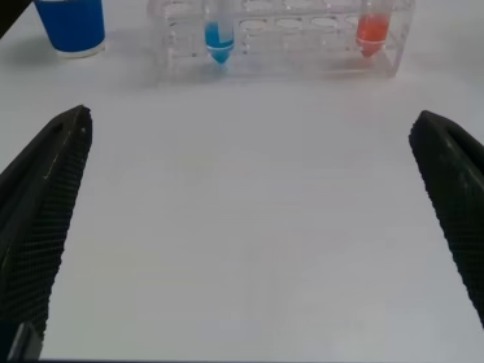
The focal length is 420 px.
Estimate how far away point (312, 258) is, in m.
0.265
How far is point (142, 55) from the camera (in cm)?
46.3
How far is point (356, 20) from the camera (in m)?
0.395
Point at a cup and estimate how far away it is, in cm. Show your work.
Position in the image: (73, 33)
Edges: (36, 8), (100, 3)
Size in pixels = √((100 − 36)² + (8 − 3)²) = 64 px
Physical size ≈ 6.3 cm
Distance from the camera = focal length × physical size ÷ size in pixels = 420 × 6.3 ÷ 64 = 41.3 cm
